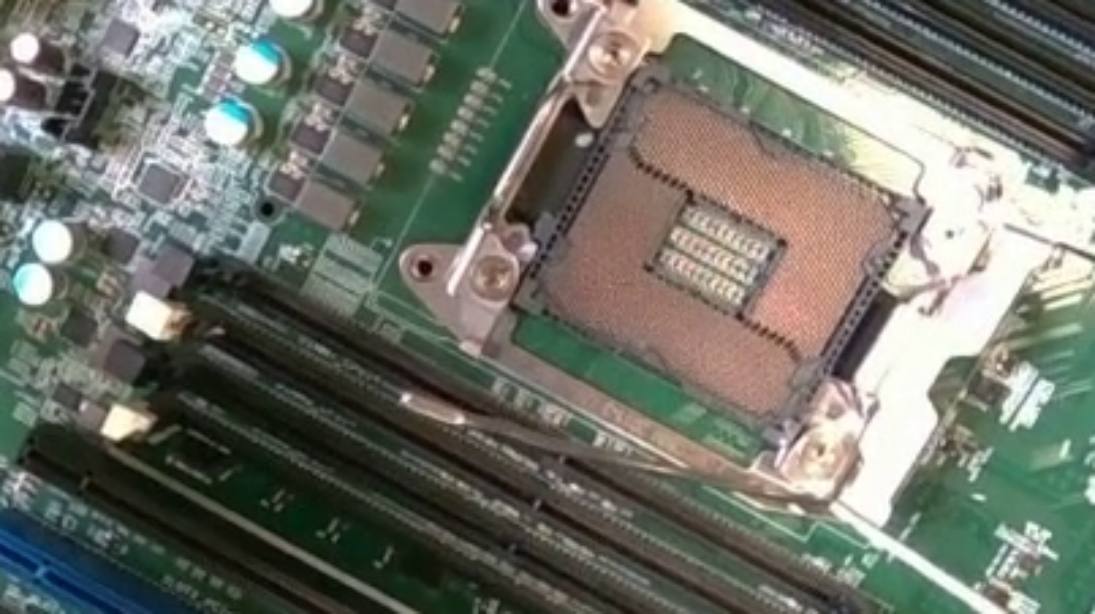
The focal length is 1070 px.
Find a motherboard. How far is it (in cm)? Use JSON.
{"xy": [216, 50], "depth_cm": 20.8}
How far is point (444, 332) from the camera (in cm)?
21.0
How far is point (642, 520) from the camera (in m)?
0.209
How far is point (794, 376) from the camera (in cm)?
20.2
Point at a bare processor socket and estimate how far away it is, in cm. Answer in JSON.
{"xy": [732, 251], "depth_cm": 20.3}
